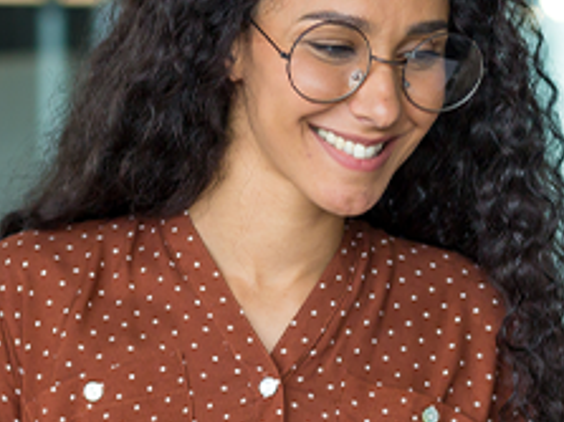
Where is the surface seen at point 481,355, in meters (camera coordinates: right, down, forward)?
(0.20, 0.14, 1.58)

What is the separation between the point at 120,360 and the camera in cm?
145

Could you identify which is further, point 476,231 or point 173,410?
point 476,231

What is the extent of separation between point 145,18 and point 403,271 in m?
0.37

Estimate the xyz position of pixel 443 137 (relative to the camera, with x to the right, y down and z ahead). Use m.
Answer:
(0.18, -0.08, 1.73)

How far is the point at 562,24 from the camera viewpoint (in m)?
3.43

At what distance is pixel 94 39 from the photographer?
5.93ft

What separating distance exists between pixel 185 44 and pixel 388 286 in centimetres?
32

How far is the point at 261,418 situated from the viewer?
144 cm

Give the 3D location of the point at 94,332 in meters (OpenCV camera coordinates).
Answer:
(-0.17, 0.11, 1.46)

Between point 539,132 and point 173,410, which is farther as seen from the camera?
point 539,132

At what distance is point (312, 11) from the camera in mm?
1506

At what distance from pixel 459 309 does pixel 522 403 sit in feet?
0.39

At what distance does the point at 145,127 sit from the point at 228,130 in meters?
0.08

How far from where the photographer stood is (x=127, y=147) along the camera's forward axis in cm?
163

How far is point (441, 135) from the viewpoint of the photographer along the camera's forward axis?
173 centimetres

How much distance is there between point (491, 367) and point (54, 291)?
44cm

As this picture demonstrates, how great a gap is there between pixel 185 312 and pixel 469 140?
41 cm

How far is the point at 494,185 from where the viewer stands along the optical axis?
67.3 inches

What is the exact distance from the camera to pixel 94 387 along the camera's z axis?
1.43 metres
